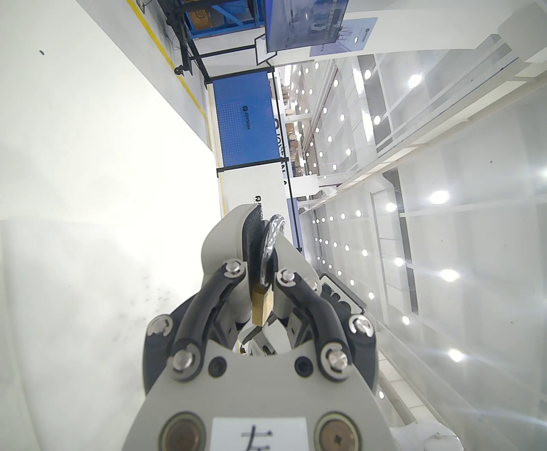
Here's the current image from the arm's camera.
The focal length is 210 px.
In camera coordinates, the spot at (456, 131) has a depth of 141 inches.
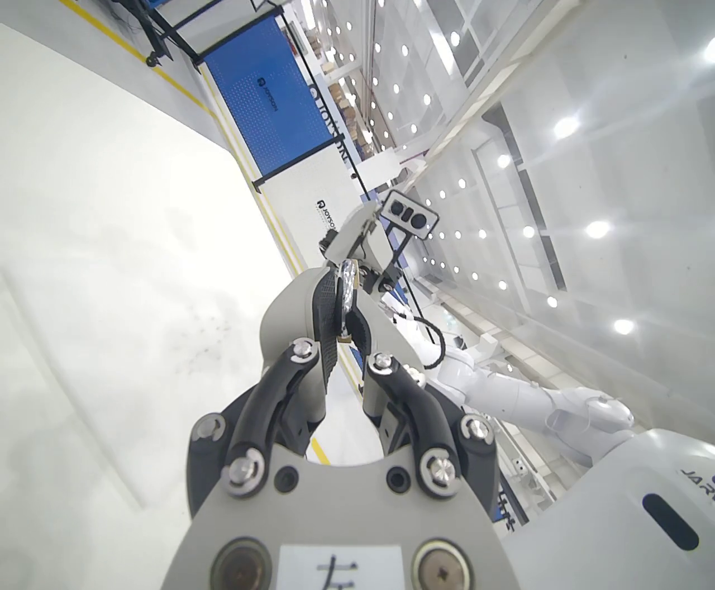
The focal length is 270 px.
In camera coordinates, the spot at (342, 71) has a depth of 226 inches.
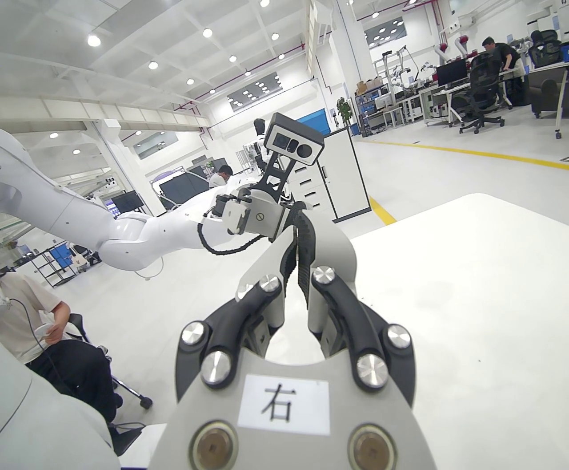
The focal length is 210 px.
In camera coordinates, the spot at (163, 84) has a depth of 209 inches.
